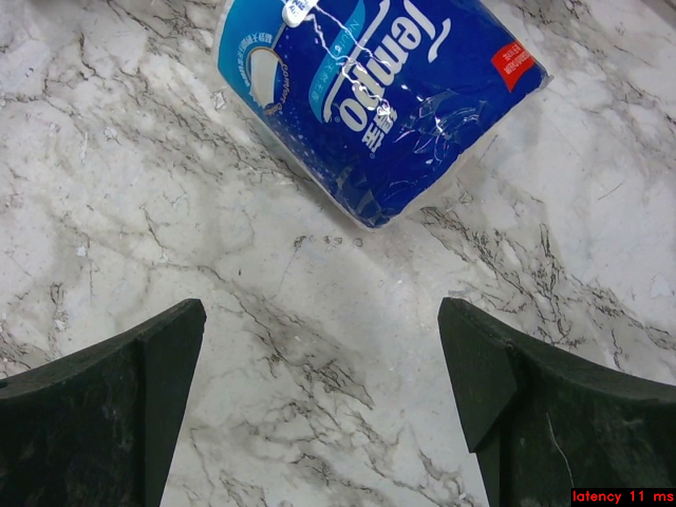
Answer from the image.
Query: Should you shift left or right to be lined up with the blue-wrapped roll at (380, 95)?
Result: Right.
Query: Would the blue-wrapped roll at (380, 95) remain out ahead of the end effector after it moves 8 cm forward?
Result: No.
